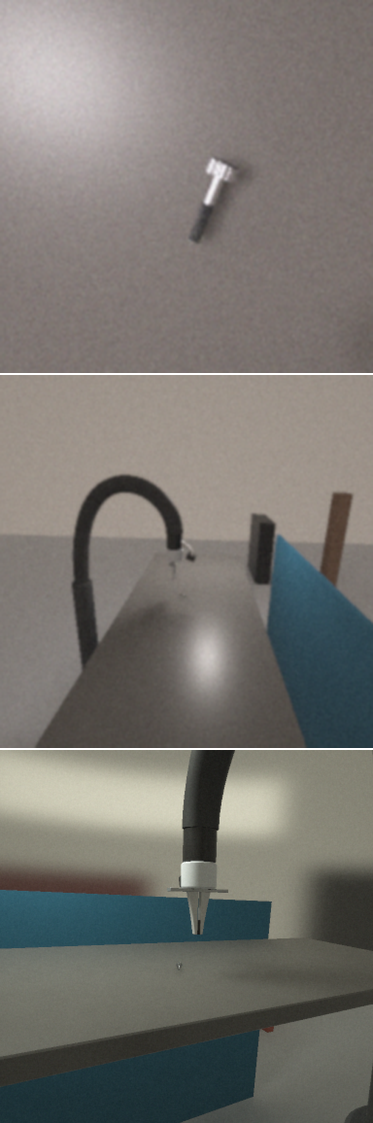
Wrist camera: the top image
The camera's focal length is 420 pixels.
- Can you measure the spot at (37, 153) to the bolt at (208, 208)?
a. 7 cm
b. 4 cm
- a
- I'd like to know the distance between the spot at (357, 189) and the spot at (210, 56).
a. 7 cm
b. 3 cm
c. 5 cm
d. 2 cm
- a
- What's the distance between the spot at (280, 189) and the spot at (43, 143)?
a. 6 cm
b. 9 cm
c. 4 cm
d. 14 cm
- b
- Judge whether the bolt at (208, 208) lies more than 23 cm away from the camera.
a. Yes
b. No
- b
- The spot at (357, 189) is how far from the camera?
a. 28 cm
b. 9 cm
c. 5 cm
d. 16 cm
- d
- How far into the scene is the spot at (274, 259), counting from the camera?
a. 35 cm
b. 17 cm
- b
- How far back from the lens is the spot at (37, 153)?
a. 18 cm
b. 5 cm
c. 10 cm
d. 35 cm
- a
